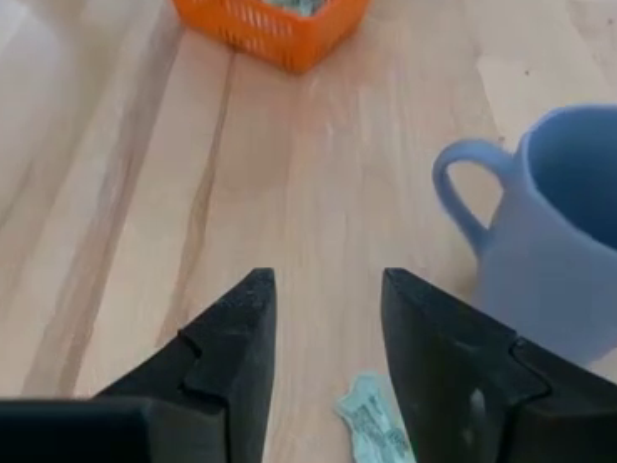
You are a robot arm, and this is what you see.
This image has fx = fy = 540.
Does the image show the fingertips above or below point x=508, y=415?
above
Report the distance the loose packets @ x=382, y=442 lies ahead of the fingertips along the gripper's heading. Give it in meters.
0.084 m
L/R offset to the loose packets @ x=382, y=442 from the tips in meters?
right 0.036 m
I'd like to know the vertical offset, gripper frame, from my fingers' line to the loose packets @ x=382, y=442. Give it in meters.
down 0.123 m
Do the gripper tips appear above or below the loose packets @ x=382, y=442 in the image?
above
